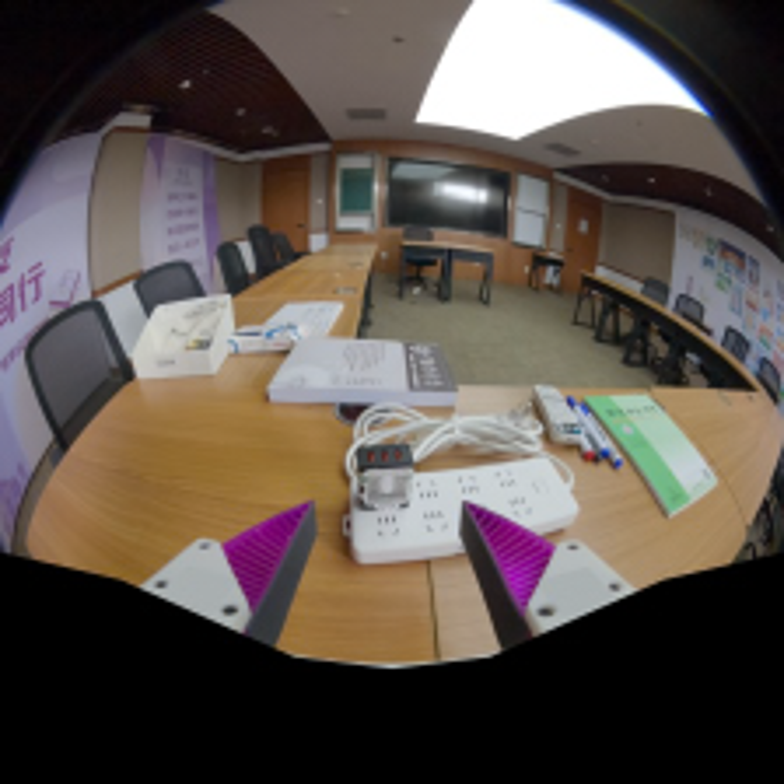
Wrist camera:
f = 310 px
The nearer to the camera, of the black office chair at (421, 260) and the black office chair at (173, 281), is the black office chair at (173, 281).
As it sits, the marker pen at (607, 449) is 1.6 cm tall.
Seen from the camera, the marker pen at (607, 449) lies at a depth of 34.5 cm.
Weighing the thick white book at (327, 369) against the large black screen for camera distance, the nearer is the thick white book.
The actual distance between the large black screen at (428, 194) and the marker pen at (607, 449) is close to 556.1 cm.
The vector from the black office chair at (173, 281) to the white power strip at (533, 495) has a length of 163.5 cm.
